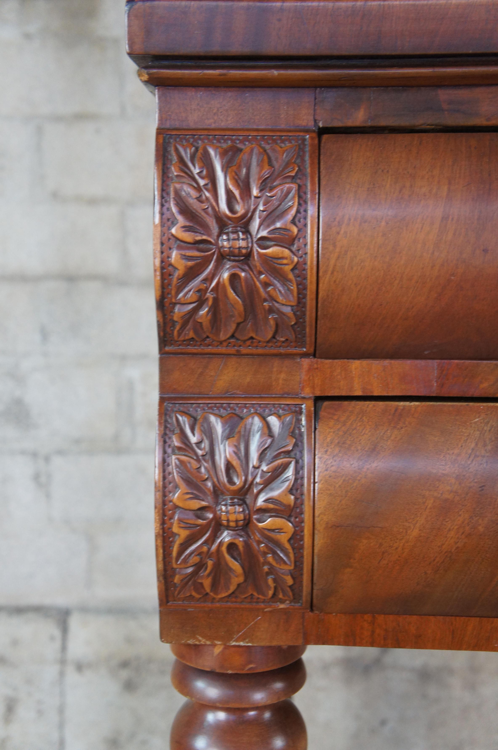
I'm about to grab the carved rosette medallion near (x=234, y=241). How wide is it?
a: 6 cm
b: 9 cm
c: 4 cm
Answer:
b: 9 cm
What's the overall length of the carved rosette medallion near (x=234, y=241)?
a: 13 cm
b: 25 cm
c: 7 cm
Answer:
a: 13 cm
